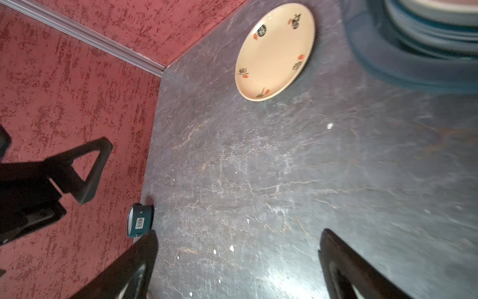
In the camera on the hand, the cream-yellow plate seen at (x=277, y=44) is how much up or down from the gripper center line? (in cm) Answer in JSON. Count up as positive. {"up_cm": 10.4}
so is the cream-yellow plate left of the tool tip or what
Answer in JSON. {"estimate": false}
Please tell me the depth of the cream-yellow plate as seen from the camera. (in cm) Answer in JSON. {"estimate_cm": 28.9}
